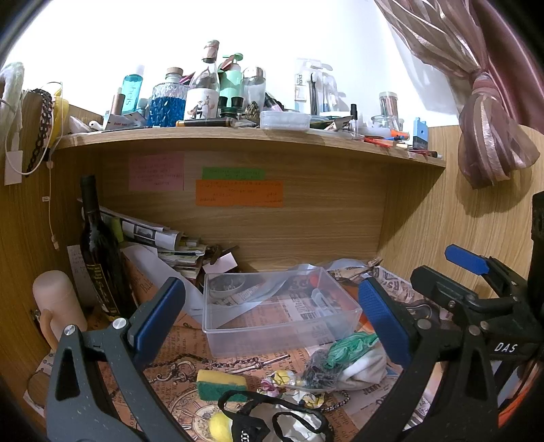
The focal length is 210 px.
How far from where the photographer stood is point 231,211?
0.488 m

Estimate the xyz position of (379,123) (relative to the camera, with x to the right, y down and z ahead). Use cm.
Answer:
(24.8, -22.0, 39.8)

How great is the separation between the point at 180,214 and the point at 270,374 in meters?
0.389

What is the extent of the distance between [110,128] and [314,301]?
0.519 metres

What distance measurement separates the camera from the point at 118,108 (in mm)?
239

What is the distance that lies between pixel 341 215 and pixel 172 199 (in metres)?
0.432

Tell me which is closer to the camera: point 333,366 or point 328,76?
point 333,366

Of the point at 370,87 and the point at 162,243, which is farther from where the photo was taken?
the point at 370,87

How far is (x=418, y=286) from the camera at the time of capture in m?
0.111

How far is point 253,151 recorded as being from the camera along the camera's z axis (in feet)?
1.512

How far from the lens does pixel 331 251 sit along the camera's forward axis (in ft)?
1.861

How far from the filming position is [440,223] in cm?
35.5

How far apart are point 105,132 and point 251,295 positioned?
414 millimetres

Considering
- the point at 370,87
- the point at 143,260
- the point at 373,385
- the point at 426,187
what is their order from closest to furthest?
1. the point at 373,385
2. the point at 143,260
3. the point at 426,187
4. the point at 370,87

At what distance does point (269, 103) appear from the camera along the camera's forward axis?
0.363 m

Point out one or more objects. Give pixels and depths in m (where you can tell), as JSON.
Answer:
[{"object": "green cloth", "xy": [350, 343], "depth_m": 0.226}, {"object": "white sock", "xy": [367, 371], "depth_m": 0.202}, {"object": "dark wine bottle", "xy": [99, 258], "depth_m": 0.233}, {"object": "shelf", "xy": [238, 141]}, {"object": "clear plastic box", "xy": [282, 335]}, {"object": "curtain", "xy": [490, 129]}]

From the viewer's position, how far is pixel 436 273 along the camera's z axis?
100 millimetres

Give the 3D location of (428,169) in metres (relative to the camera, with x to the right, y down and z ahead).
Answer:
(0.370, -0.119, 0.382)
